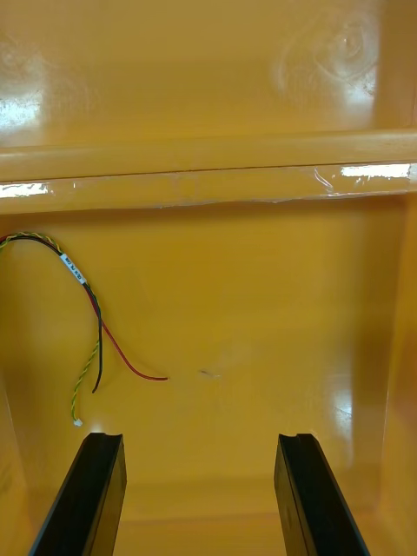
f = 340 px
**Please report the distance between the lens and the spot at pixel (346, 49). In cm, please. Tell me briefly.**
Close to 21.2 cm.

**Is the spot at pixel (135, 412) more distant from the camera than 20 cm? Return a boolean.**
True

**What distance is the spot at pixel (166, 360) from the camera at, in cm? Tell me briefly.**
Close to 25.8 cm.

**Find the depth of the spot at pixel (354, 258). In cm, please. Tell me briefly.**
Around 24.4 cm.

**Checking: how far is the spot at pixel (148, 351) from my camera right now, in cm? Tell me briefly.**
25.6 cm, roughly.

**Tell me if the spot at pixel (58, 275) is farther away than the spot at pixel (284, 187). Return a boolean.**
True

